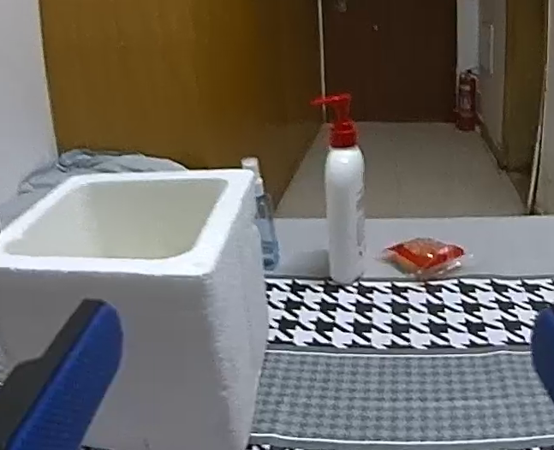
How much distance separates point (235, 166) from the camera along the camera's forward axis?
6.521 feet

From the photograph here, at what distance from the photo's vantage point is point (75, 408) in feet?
0.308

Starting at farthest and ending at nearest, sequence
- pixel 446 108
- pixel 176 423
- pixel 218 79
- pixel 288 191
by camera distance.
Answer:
1. pixel 446 108
2. pixel 288 191
3. pixel 218 79
4. pixel 176 423

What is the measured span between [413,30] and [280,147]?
1762 millimetres

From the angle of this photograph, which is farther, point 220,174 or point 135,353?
point 220,174

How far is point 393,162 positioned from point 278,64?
1024mm

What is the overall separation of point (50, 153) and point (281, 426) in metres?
1.633

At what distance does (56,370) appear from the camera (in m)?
0.091

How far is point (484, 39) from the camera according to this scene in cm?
329.2

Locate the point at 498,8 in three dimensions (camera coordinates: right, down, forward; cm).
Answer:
(133.2, -129.1, 276.6)

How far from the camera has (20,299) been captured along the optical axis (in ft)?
1.012

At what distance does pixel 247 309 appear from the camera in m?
0.385

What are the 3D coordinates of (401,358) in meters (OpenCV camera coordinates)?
(0.107, 0.120, 0.447)

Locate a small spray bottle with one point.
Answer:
[263, 227]

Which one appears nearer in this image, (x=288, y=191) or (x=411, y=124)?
(x=288, y=191)

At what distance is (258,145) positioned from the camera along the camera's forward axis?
2.279 m

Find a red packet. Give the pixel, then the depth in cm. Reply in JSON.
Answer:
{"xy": [425, 252], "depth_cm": 56.6}

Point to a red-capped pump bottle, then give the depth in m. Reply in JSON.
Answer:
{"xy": [347, 210], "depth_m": 0.532}

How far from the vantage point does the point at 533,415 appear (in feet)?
1.165

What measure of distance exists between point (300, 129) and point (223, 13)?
1.507m
